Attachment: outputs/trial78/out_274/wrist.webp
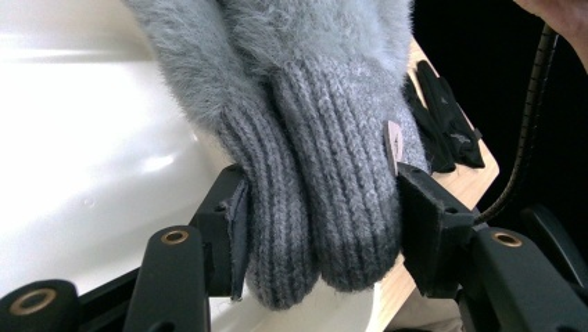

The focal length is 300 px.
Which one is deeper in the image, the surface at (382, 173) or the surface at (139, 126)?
The surface at (139, 126)
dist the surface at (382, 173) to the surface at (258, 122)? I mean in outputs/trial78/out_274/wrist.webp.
3.7cm
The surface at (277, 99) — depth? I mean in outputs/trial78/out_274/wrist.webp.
8.3cm
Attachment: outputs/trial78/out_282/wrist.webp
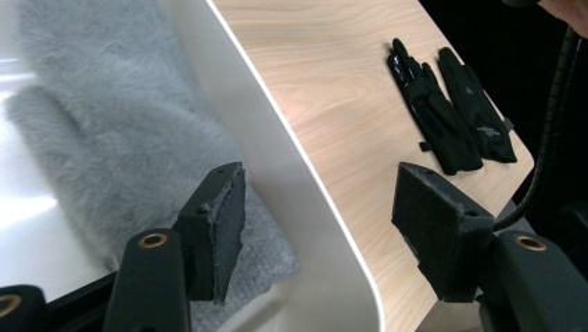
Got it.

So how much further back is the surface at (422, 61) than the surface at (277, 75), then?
17.0cm
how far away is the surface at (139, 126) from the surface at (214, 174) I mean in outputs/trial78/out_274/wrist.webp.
6.6cm
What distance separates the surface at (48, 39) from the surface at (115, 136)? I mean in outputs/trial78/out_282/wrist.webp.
6.3cm
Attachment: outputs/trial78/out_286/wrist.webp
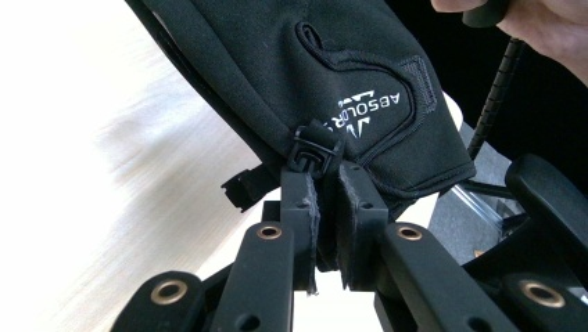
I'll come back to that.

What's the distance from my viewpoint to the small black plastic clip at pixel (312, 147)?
8.4cm
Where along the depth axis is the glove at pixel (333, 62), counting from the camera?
9.8cm
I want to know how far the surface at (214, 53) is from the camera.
8.2cm
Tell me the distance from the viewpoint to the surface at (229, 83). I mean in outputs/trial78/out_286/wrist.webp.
8.4cm
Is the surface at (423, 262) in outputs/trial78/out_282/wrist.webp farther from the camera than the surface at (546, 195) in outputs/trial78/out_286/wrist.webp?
No
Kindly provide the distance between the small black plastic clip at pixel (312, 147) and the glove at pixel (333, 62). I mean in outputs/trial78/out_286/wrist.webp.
3.2cm
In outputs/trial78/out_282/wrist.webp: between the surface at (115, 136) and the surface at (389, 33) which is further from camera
The surface at (389, 33)
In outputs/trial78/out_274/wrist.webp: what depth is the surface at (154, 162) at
21.8cm
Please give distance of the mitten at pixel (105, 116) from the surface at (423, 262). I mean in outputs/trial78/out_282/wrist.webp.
15.7cm
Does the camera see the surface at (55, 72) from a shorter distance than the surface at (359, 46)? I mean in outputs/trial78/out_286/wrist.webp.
No
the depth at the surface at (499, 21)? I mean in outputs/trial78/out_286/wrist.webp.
19.2cm
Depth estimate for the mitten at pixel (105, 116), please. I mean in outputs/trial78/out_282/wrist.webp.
15.1cm
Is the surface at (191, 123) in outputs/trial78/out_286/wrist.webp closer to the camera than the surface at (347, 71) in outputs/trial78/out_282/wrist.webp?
Yes
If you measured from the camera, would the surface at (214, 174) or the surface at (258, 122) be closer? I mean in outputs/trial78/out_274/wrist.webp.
The surface at (258, 122)
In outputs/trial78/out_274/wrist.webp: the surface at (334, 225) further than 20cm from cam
No
